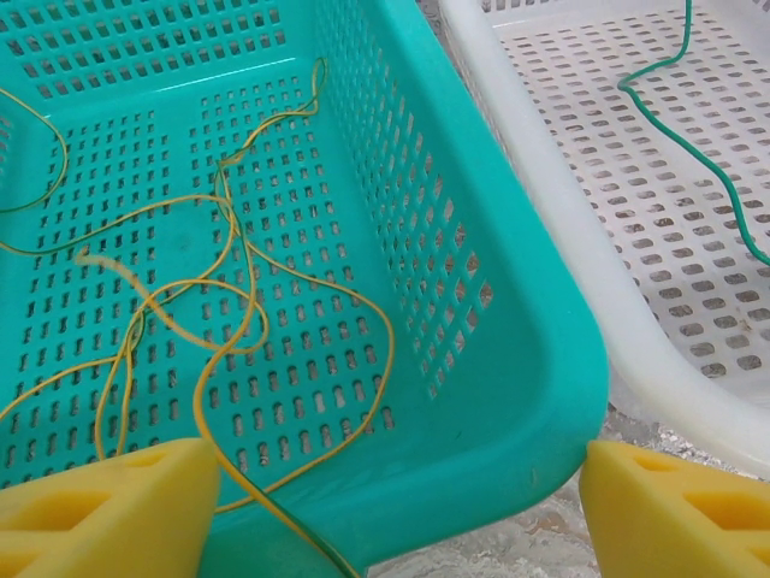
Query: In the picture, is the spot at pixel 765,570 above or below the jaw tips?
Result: The spot at pixel 765,570 appears below the jaw tips in the picture.
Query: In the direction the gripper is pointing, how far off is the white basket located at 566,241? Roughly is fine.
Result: 4 centimetres from the fingertips.
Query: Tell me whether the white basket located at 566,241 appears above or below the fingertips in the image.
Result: In the image, the white basket located at 566,241 is above the fingertips.
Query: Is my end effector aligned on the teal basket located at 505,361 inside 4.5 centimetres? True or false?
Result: True
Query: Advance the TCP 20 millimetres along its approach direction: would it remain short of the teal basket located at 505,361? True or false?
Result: True
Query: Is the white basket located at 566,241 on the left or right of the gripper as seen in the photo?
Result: It's right for the white basket located at 566,241.
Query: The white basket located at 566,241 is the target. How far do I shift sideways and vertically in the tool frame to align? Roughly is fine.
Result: Shift 4 centimetres right and 3 centimetres up.
